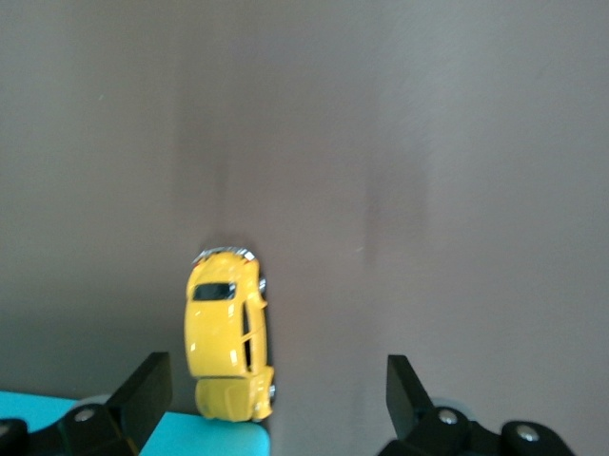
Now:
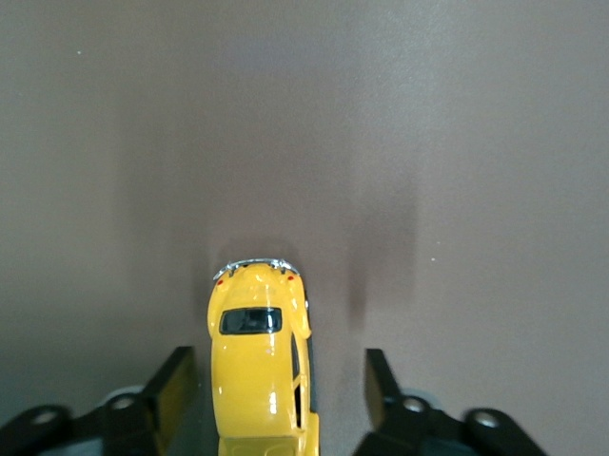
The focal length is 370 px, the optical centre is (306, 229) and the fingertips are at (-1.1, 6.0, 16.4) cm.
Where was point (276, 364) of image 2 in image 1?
[231, 323]
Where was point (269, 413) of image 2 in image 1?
[226, 360]
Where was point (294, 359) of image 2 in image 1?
[245, 320]
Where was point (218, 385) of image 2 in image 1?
[191, 338]
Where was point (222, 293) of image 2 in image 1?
[197, 272]
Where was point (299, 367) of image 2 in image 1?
[250, 326]
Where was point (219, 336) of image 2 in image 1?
[191, 303]
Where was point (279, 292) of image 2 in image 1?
[237, 272]
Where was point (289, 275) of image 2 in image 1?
[246, 260]
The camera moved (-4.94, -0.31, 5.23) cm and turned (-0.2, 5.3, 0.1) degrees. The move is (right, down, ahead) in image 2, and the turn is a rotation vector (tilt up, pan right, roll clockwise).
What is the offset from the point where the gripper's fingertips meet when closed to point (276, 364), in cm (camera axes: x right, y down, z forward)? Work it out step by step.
Same point in image 1: (231, 323)
Lens distortion: small
Corrected for the turn = (231, 323) rotated by (0.2, -5.3, -0.1) degrees = (195, 324)
Parallax in x = 195 - 276 = -81 px
Pixels from centre = 195 - 306 = -111 px
Depth = (focal length * move right - pixels from centre * move ahead) / parallax = (370 * (-4.94) - (-111) * 5.23) / (-81) = (-1827.8 - (-580.53)) / (-81) = -1247.27 / (-81) = 15.4 cm
Right of the camera = (x - centre x) * depth / focal length = (276 - 306) * 15.4 / 370 = -1.2 cm
Down from the camera = (y - centre y) * depth / focal length = (364 - 229) * 15.4 / 370 = 5.6 cm
Offset = (right, down, depth) - fingertips = (-1.2, 5.6, 15.4) - (-1.1, 6.0, 16.4) = (-0.1, -0.4, -1.0) cm
Would closing now pinch that exact spot? yes
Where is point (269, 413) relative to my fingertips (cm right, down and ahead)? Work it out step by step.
Same point in image 1: (226, 360)
Lens distortion: small
Corrected for the turn = (226, 360) rotated by (0.2, -5.3, -0.1) degrees = (190, 362)
Parallax in x = 190 - 269 = -79 px
Pixels from centre = 190 - 306 = -116 px
Depth = (focal length * move right - pixels from centre * move ahead) / parallax = (370 * (-4.94) - (-116) * 5.23) / (-79) = (-1827.8 - (-606.68)) / (-79) = -1221.12 / (-79) = 15.5 cm
Right of the camera ≈ -1.6 cm
Down from the camera ≈ 7.9 cm
Offset = (right, down, depth) - fingertips = (-1.6, 7.9, 15.5) - (-1.1, 6.0, 16.4) = (-0.5, 1.9, -0.9) cm
Would closing now pinch that exact spot? maybe
